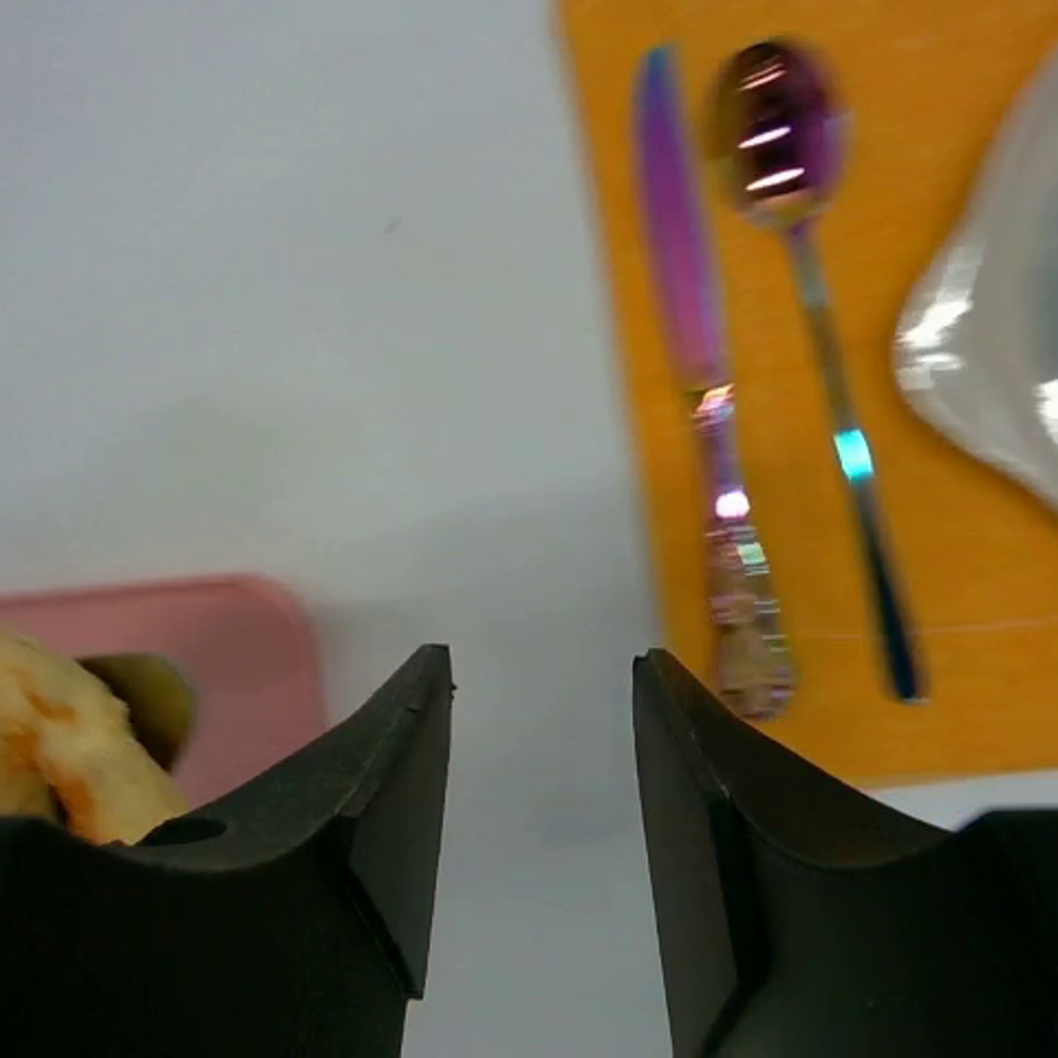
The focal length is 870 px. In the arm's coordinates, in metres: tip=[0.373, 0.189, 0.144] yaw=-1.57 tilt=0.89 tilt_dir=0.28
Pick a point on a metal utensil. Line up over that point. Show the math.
Metal utensil: at (754, 660)
Going straight down, the gripper lands at: (692, 597)
Offset right in the image ≈ 0.021 m
Offset up in the image ≈ -0.021 m
Image right, in the arm's axes = (cos(yaw), sin(yaw)) = (cos(-1.57), sin(-1.57)) = (0.001, -1.000)
Image up, in the arm's axes = (-sin(yaw), cos(yaw)) = (1.000, 0.001)
Move = offset right * image right + offset up * image up = 0.021 * (0.001, -1.000) + (-0.021) * (1.000, 0.001) = (-0.021, -0.021) m
Goal = tip + move = (0.373, 0.189) + (-0.021, -0.021) = (0.352, 0.168) m
Length of the move = sqrt((-0.021)^2 + (-0.021)^2) = 0.030 m
Already lined up (within 0.02 m)? 0.030 >= 0.02, so no
